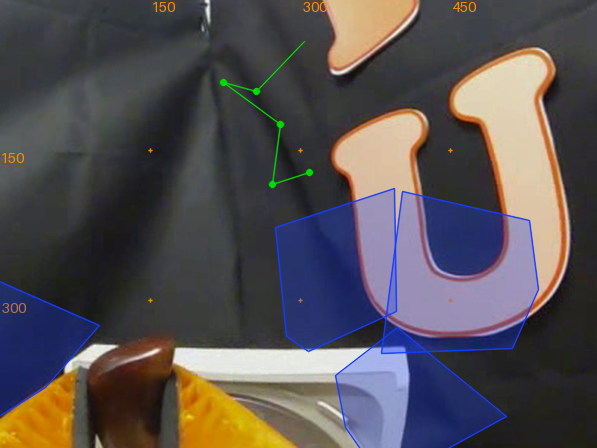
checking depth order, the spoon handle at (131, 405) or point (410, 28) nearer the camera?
the spoon handle at (131, 405)

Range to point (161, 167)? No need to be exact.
85 cm

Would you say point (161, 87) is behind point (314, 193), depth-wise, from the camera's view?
yes

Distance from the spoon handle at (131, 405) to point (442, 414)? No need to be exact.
54 cm

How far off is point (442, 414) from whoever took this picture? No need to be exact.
55 cm

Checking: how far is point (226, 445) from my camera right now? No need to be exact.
10 cm

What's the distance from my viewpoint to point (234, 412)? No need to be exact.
12 cm

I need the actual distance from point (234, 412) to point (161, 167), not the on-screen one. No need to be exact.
80 cm

